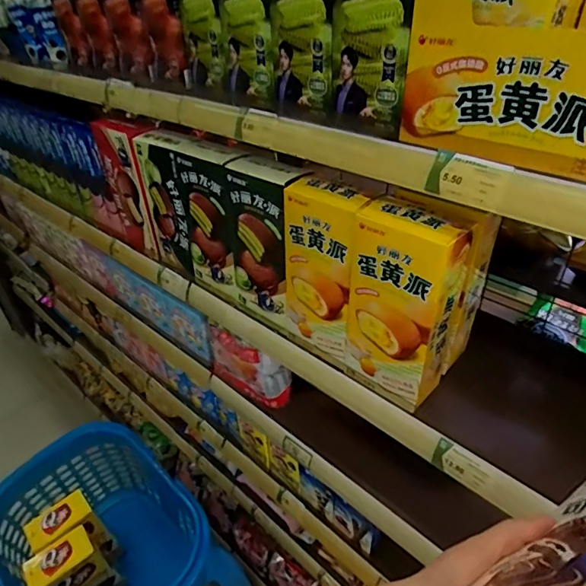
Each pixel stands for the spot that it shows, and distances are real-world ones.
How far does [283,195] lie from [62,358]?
1.701 m

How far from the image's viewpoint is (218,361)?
905 mm

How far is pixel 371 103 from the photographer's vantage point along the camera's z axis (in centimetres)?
45.0

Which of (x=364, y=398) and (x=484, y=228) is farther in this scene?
(x=364, y=398)

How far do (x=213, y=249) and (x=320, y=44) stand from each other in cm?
34.4

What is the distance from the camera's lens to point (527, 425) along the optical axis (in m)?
0.589

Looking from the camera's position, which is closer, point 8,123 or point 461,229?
point 461,229

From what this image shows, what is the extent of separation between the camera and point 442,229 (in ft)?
1.436

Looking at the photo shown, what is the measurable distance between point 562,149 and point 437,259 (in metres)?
0.134

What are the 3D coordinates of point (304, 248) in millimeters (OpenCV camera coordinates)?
(14, -56, 562)

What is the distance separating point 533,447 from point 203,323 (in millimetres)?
580

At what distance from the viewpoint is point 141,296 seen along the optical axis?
102.6 centimetres

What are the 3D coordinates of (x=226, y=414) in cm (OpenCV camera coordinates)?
(-15.9, 29.1, 107.1)

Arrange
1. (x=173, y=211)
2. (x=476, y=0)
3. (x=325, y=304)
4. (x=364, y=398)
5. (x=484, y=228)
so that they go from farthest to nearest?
(x=173, y=211) → (x=364, y=398) → (x=325, y=304) → (x=484, y=228) → (x=476, y=0)

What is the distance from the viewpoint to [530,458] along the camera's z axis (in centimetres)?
58.2

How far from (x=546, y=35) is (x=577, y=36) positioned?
0.82 inches

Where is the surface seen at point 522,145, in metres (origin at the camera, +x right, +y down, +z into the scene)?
(0.191, -0.122, 0.372)

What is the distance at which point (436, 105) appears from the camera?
0.408 m

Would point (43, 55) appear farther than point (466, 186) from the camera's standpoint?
Yes

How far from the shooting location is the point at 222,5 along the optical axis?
1.694 feet

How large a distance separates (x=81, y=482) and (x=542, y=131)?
1.078m

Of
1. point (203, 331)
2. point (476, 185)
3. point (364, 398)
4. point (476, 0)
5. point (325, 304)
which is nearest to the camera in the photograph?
point (476, 0)

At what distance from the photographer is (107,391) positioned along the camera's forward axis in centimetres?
169.3
